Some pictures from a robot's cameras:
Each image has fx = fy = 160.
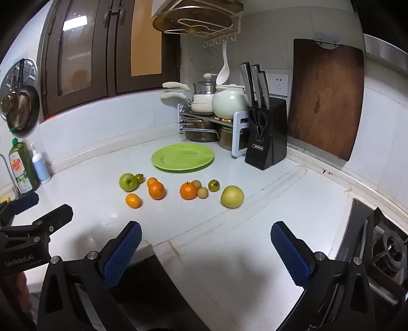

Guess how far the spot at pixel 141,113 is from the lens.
Roughly 67.3 centimeters from the viewpoint.

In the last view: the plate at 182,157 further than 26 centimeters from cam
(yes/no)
Yes

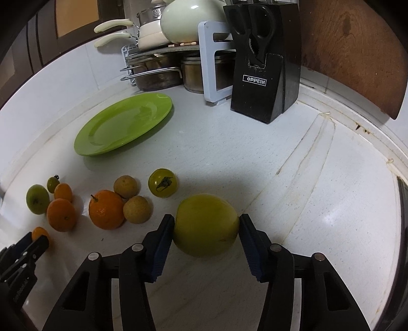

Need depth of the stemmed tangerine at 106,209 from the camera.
Looks like 12.2 centimeters.

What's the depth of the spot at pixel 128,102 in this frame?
Somewhere near 32.8 centimeters.

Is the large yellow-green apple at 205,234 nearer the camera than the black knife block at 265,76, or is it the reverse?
The large yellow-green apple is the nearer one.

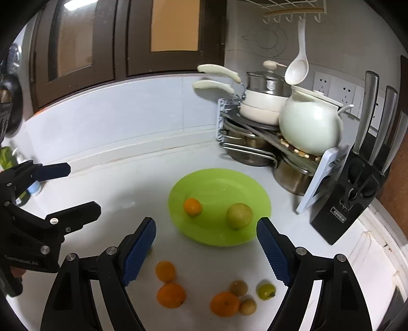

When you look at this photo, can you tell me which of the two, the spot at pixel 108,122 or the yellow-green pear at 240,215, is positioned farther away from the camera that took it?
The more distant is the spot at pixel 108,122.

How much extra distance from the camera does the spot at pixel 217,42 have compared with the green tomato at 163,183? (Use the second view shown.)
The spot at pixel 217,42 is farther by 4.9 centimeters.

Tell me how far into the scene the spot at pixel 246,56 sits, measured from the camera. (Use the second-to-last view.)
The depth is 19.1 centimeters.

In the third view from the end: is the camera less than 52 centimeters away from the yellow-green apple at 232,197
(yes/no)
Yes

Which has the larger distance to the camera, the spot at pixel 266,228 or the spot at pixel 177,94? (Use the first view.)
Probably the spot at pixel 177,94.

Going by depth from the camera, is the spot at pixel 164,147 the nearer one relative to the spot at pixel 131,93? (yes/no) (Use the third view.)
No

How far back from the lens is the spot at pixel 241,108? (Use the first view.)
It's 49.5 centimeters away.

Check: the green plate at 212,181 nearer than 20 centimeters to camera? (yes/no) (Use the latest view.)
No

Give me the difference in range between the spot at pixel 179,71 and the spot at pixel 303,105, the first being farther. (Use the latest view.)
Close to 22.4 centimeters.

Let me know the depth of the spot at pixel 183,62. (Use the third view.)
Looks like 44.2 centimeters.

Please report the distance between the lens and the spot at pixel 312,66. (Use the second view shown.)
Its depth is about 21.8 centimeters.

